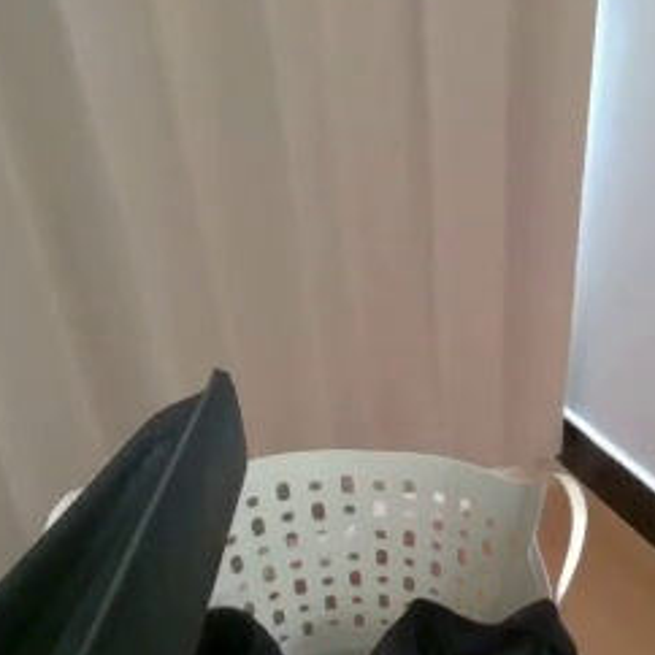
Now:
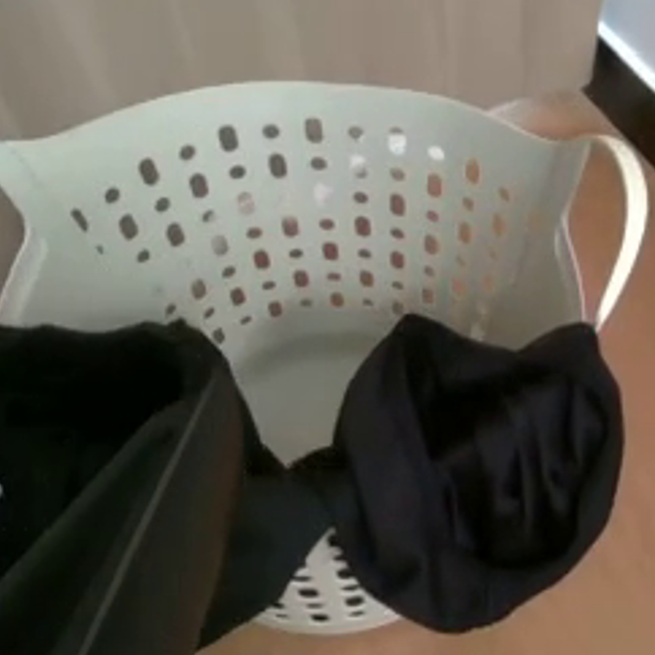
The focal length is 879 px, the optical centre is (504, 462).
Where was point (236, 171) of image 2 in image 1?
[287, 516]
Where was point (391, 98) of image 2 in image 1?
[406, 459]
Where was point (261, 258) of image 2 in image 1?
[300, 585]
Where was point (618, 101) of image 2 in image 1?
[584, 465]
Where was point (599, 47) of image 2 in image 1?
[565, 425]
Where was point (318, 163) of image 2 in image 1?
[348, 509]
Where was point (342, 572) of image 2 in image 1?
out of view
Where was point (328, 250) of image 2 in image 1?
[354, 577]
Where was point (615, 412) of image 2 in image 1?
out of view
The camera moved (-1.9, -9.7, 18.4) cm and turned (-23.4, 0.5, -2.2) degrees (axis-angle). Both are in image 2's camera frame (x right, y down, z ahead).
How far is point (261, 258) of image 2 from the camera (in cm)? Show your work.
In image 1: (300, 585)
Lens distortion: small
Without the rotation = (300, 585) rotated by (23.4, -0.5, 2.2) degrees = (288, 211)
Parallax in y = 211 - 258 = -47 px
Pixels from centre = 211 - 462 = -251 px
Depth = (focal length * move down - pixels from centre * move ahead) / parallax = (879 * (-9.7) - (-251) * 18.4) / (-47) = (-8526.3 - (-4618.4)) / (-47) = -3907.9 / (-47) = 83.1 cm
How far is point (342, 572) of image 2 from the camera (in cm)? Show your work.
In image 1: out of view, so can't triangulate
Depth by eye ≈ 64.5 cm
